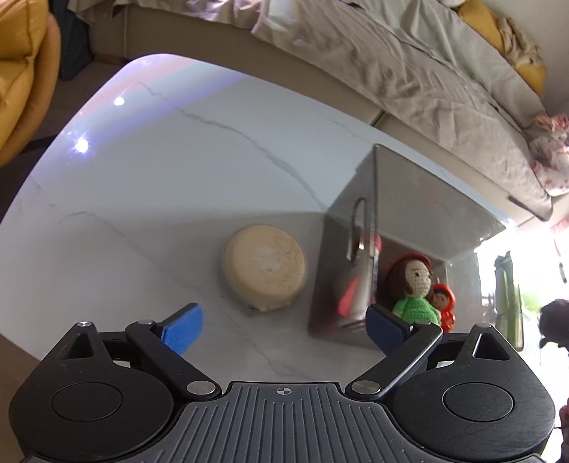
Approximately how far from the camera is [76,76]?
851mm

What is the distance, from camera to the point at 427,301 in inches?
12.97

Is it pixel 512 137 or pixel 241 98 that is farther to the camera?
pixel 512 137

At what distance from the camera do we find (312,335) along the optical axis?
12.78 inches

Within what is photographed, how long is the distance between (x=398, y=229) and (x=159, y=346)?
0.394m

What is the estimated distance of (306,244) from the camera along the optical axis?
37.9 cm

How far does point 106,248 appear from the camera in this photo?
28.5cm

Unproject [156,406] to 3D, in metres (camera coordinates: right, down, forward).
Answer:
(-0.030, 0.040, 0.050)

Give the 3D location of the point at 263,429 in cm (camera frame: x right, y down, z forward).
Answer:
(-0.4, 4.1, 4.7)

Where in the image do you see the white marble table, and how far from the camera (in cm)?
(140, 201), 32.5 cm

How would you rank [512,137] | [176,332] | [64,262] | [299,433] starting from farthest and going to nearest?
[512,137] > [64,262] > [176,332] > [299,433]

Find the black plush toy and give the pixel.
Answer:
[557, 321]

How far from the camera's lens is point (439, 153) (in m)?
0.981

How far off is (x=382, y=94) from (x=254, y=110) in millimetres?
607

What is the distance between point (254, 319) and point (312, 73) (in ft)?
2.739

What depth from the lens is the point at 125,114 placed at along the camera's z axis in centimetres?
37.5

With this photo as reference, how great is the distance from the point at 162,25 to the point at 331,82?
25.64 inches

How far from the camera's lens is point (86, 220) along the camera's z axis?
28.8cm

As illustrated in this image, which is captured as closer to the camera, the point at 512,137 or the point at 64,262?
the point at 64,262
